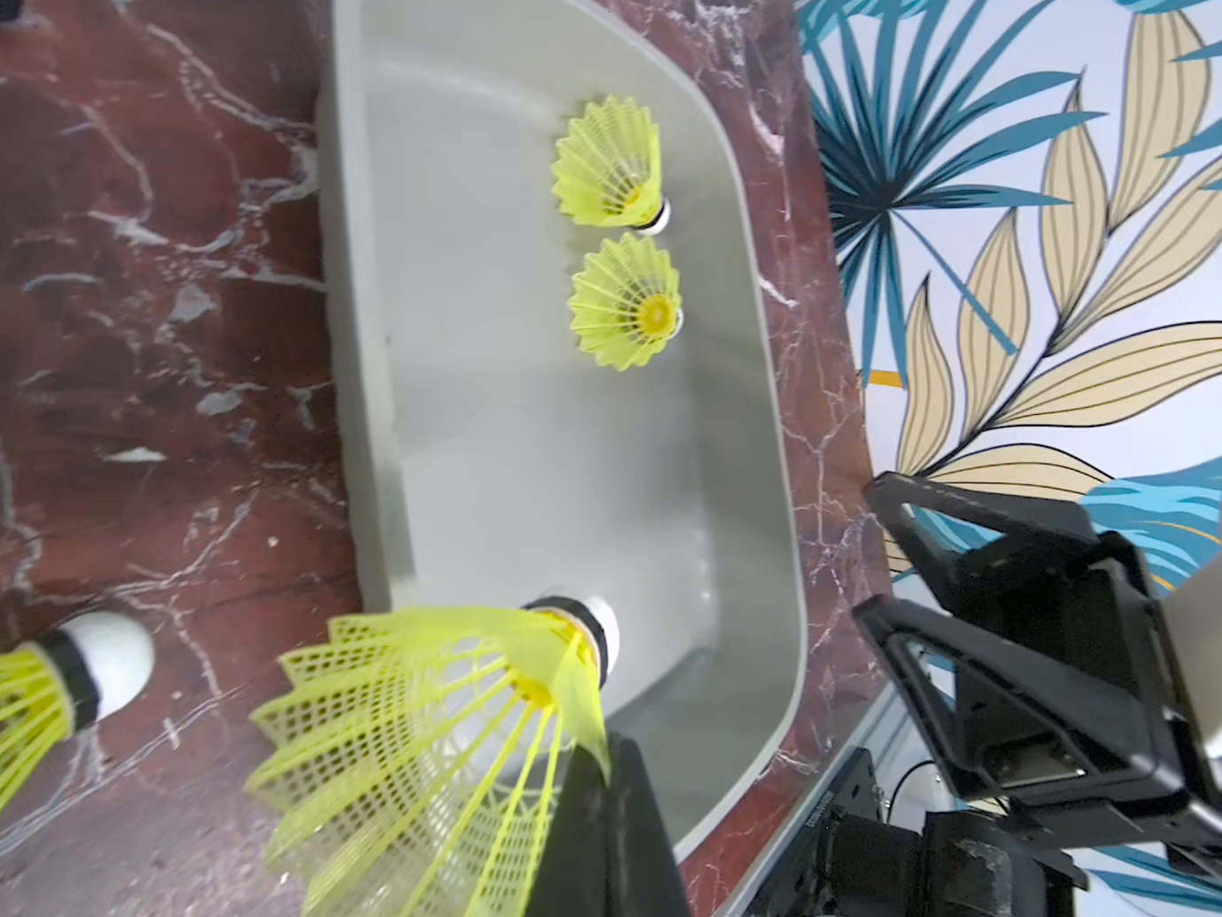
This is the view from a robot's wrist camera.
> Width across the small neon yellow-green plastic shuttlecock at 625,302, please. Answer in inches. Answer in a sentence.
I'd put it at 2.4 inches.
